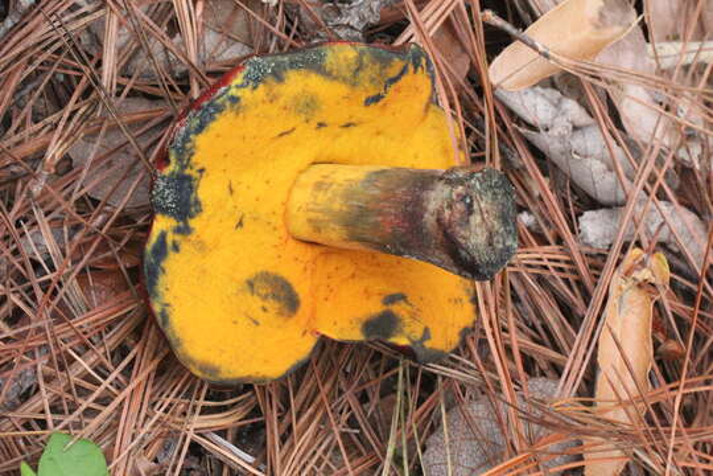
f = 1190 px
Measure the width of the mushroom stem from the image. Answer in cm. -> 2 cm
Please work out how wide the bolete mushroom is. Answer in cm. -> 10 cm
Give an estimate of the overall length of the mushroom stem. Answer in cm. -> 6 cm
how far away is the curled dry leaf at x=652, y=225 from the camera in this shot
Answer in cm. -> 39 cm
